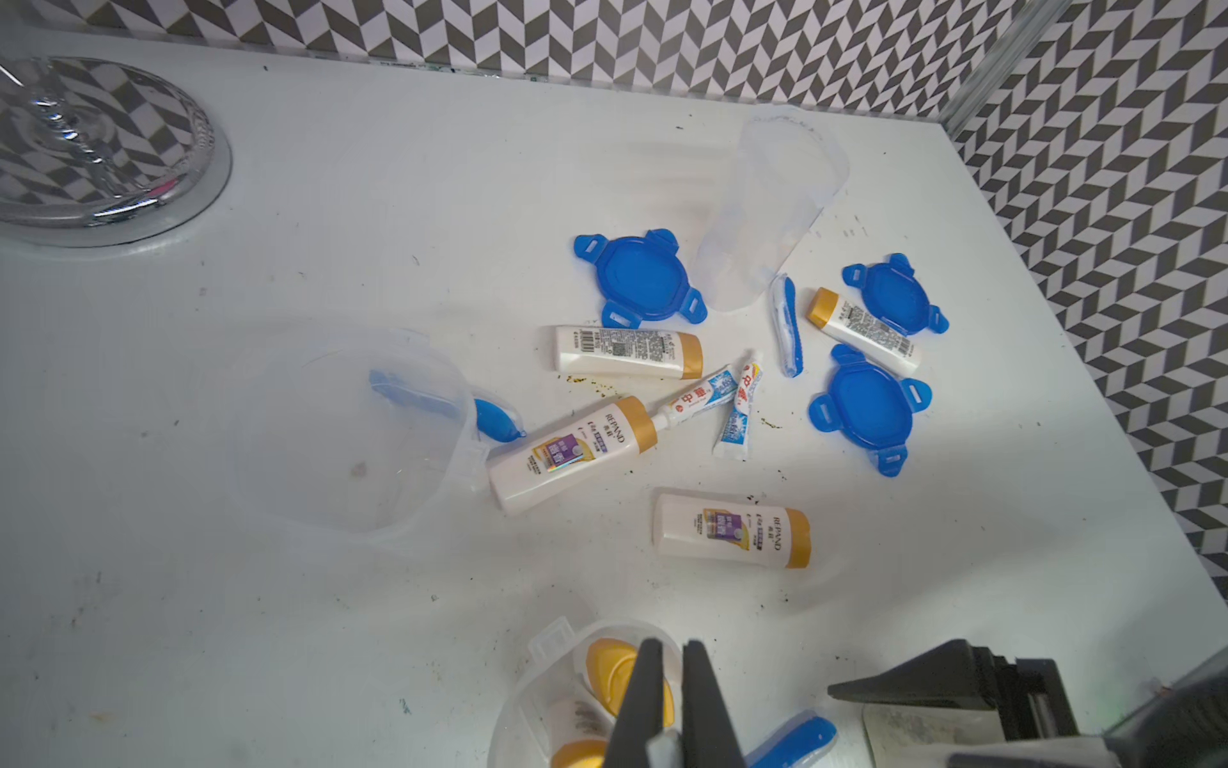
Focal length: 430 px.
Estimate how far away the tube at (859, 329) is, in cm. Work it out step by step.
Actual span ≈ 12.0 cm
Endpoints: (813, 302), (918, 365)
Span in the image = sqrt((918 - 813)^2 + (365 - 302)^2) = 122 px
Distance from the camera = focal length * actual span / span in the image = 430 * 12.0 / 122 = 42.3 cm
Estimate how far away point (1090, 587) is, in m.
0.412
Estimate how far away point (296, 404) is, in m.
0.290
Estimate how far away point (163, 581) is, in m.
0.239
